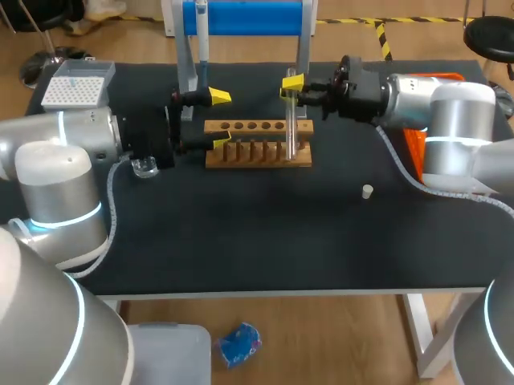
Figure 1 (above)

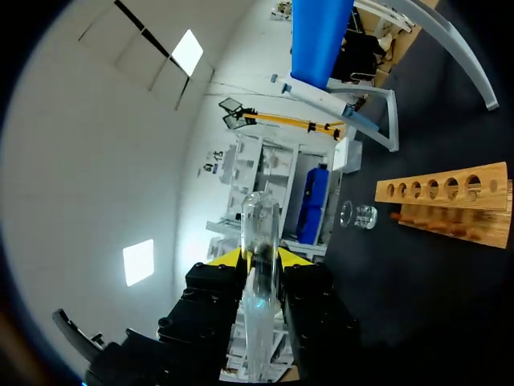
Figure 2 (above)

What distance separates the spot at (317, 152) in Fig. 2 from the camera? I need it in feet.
The spot at (317, 152) in Fig. 2 has a depth from the camera of 7.2 ft.
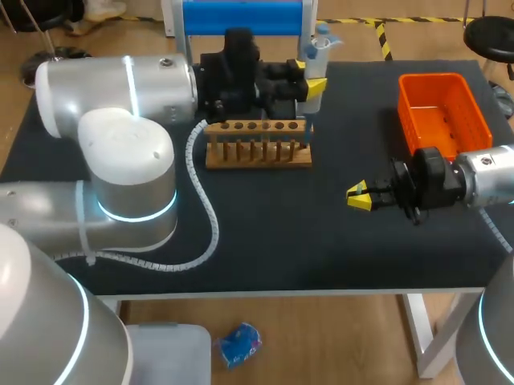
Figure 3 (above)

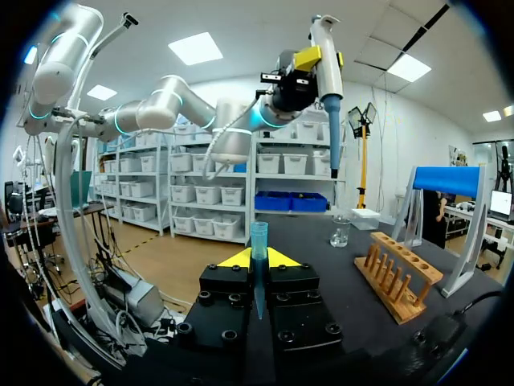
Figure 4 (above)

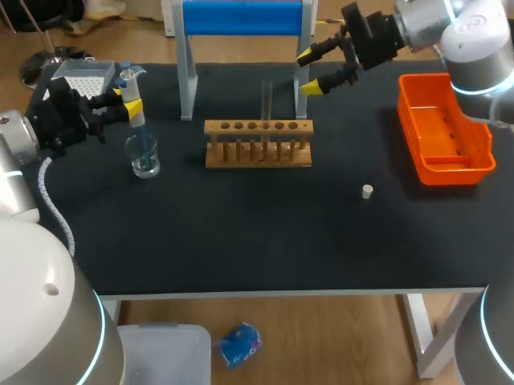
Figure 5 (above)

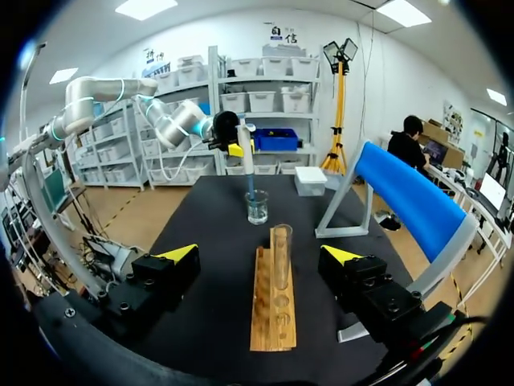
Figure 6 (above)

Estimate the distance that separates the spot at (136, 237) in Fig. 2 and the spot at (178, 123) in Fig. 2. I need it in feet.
Between the spot at (136, 237) in Fig. 2 and the spot at (178, 123) in Fig. 2, the distance is 5.6 ft.
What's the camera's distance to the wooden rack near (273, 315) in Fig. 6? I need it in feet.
The range from the camera to the wooden rack near (273, 315) in Fig. 6 is 0.6 ft.
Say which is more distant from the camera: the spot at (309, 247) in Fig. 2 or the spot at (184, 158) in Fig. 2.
Of the two, the spot at (309, 247) in Fig. 2 and the spot at (184, 158) in Fig. 2, the farther is the spot at (184, 158) in Fig. 2.
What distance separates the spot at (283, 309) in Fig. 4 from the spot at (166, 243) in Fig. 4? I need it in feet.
Straight-line distance, the spot at (283, 309) in Fig. 4 to the spot at (166, 243) in Fig. 4: 7.8 ft.
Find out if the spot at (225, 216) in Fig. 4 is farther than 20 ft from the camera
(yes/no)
No
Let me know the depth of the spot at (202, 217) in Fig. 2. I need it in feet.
From the lens, the spot at (202, 217) in Fig. 2 is about 8.3 ft away.
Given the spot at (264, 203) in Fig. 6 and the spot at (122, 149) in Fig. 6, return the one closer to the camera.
Weighing the spot at (264, 203) in Fig. 6 against the spot at (122, 149) in Fig. 6 for camera distance, the nearer is the spot at (264, 203) in Fig. 6.
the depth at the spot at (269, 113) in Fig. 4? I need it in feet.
Looking through the camera, the spot at (269, 113) in Fig. 4 is about 1.2 ft away.
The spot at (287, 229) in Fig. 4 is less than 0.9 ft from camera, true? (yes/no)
No
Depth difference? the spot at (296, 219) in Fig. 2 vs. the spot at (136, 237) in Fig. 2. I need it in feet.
Relative to the camera, the spot at (296, 219) in Fig. 2 is deeper than the spot at (136, 237) in Fig. 2 by 2.1 ft.
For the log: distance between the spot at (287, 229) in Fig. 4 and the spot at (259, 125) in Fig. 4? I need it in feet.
The spot at (287, 229) in Fig. 4 and the spot at (259, 125) in Fig. 4 sit about 1.4 ft from each other.
